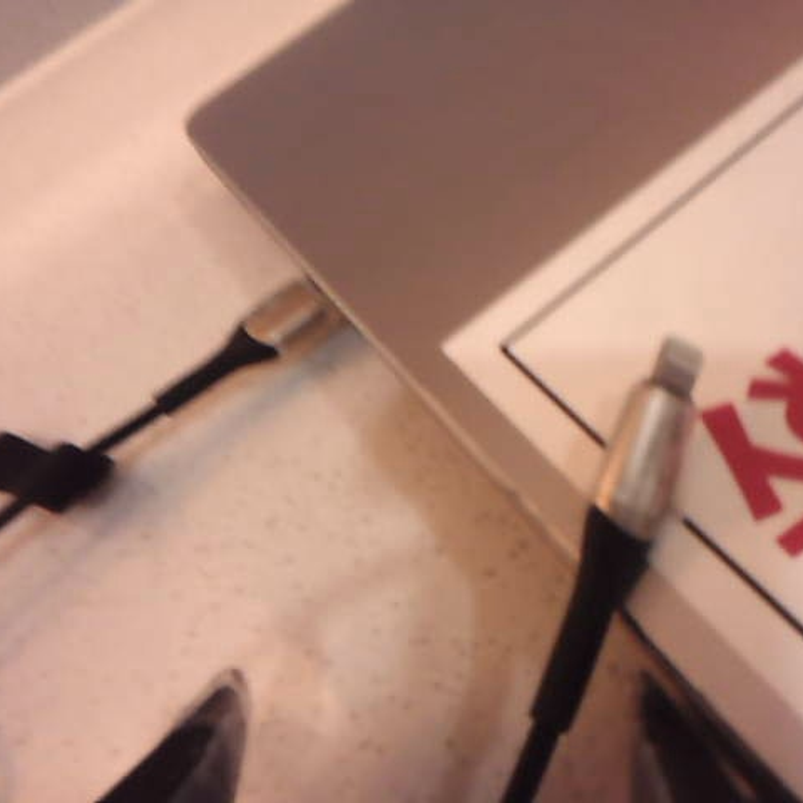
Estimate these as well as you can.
the laptop vert. offset from the gripper's centerline, wrist cam - Up: 5 cm
end effector advance needed to reach the laptop - 10 cm
